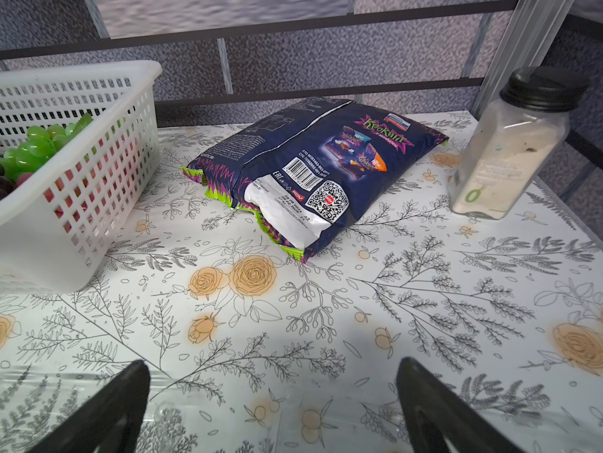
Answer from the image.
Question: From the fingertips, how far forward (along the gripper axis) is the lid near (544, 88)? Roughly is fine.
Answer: That'd be 0.13 metres.

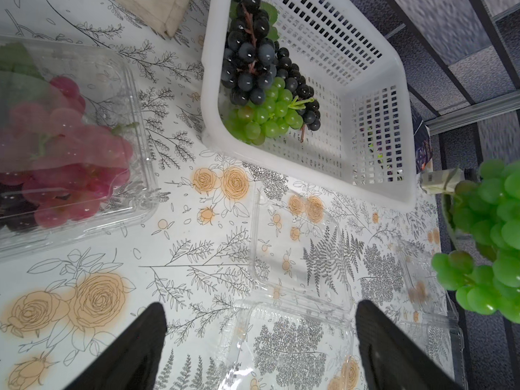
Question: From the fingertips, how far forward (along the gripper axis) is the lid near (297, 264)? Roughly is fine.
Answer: That'd be 0.19 metres.

